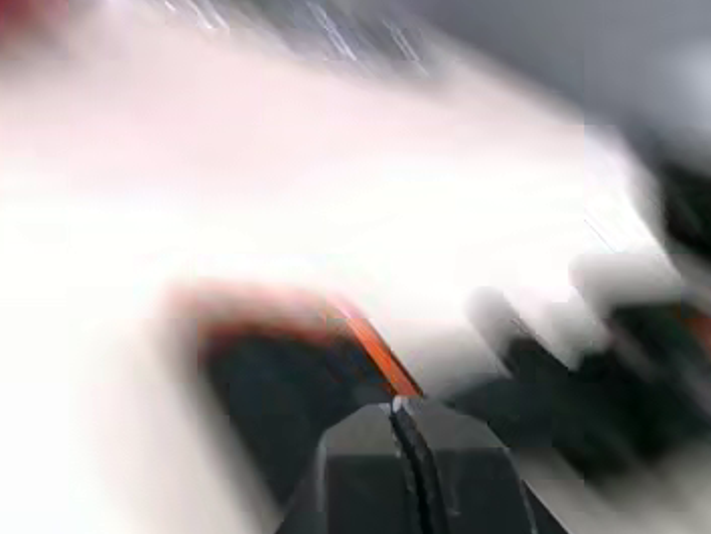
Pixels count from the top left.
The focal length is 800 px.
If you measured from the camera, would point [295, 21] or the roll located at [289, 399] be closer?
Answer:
the roll located at [289, 399]
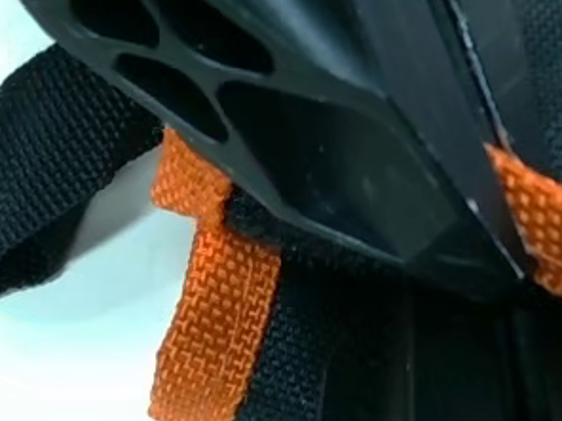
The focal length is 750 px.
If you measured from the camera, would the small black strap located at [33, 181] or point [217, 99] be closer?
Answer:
point [217, 99]
